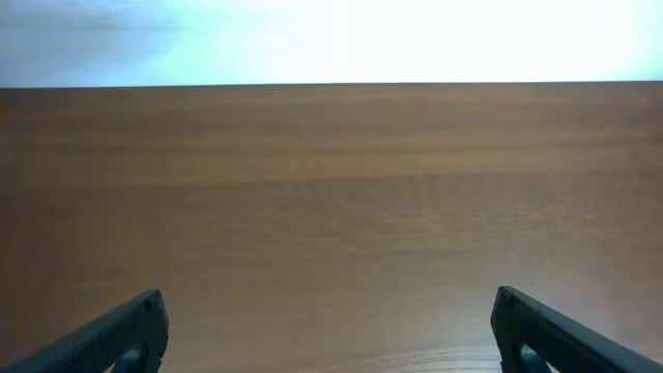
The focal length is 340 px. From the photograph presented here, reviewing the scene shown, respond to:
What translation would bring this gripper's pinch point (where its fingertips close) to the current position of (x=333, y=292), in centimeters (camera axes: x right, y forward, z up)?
(0.1, 33.8, -10.2)

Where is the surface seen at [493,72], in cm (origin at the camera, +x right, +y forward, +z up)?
(24.2, 50.2, 17.3)

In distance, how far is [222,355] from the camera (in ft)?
1.32

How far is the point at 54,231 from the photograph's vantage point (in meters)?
0.42

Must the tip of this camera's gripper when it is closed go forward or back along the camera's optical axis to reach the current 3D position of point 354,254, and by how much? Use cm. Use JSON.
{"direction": "forward", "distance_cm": 35.2}

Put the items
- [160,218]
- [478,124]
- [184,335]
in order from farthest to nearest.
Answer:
[478,124] → [160,218] → [184,335]

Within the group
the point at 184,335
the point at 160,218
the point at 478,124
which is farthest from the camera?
the point at 478,124

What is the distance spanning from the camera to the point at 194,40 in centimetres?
39.4

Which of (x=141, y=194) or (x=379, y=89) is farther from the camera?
(x=379, y=89)

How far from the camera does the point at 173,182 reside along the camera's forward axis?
17.77 inches

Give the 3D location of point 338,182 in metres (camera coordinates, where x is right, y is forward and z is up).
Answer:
(0.008, 0.469, 0.006)

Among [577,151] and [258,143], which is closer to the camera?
[258,143]

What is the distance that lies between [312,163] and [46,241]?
353 mm

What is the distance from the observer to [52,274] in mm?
411

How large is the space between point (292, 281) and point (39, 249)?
31.9 cm

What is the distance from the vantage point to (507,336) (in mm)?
89

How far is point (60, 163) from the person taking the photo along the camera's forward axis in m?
0.45

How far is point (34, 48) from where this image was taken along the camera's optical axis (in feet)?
1.27

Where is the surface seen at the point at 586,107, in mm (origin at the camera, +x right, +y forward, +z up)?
(407, 533, 128)

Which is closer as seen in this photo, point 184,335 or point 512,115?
point 184,335

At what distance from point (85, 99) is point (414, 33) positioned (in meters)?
0.46

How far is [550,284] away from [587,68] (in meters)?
0.33

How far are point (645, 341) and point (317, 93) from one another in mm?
564

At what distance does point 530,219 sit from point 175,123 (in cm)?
52.3

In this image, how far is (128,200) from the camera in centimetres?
44.1

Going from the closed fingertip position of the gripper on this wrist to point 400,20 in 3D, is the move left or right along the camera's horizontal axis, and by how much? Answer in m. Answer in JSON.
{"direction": "right", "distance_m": 0.078}

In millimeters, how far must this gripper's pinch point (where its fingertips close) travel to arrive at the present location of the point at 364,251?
360
